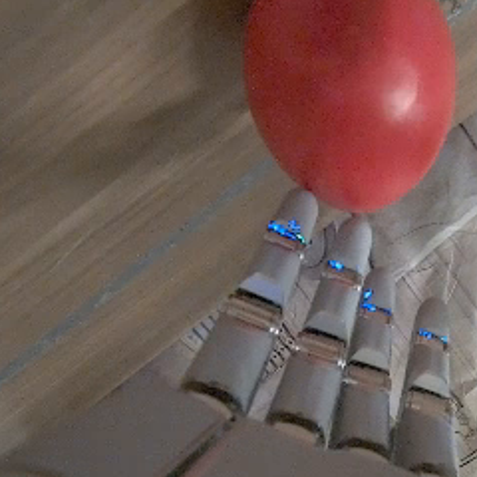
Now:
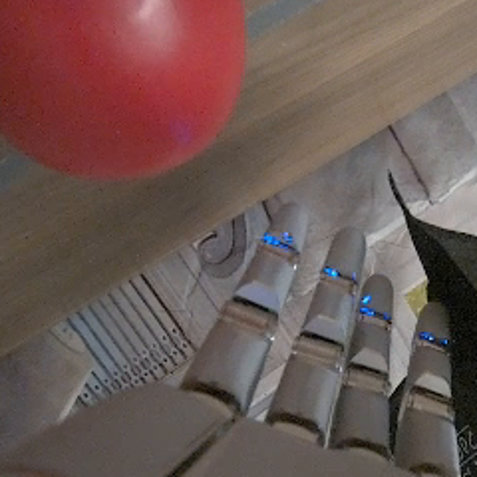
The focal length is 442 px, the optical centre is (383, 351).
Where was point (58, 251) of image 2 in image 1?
[209, 272]
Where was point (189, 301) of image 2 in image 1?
[291, 302]
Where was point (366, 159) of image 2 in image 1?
[440, 157]
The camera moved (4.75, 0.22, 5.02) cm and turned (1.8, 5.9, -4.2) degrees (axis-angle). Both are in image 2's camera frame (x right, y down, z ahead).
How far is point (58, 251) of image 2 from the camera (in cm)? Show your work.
In image 1: (209, 272)
Lens distortion: small, but non-square pixels can throw off triangulation
Estimated depth ~ 31.5 cm
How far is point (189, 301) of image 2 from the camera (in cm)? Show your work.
In image 1: (291, 302)
Lens distortion: small
Corrected for the turn = (291, 302) rotated by (-1.8, -5.9, 4.2) degrees = (246, 306)
Shift in x = 246 - 189 = 57 px
Pixels from centre = 246 - 383 = -137 px
Depth = (focal length * move right - pixels from centre * move ahead) / shift = (442 * 4.75 - (-137) * 5.02) / 57 = (2099.5 - (-687.74)) / 57 = 2787.24 / 57 = 48.9 cm
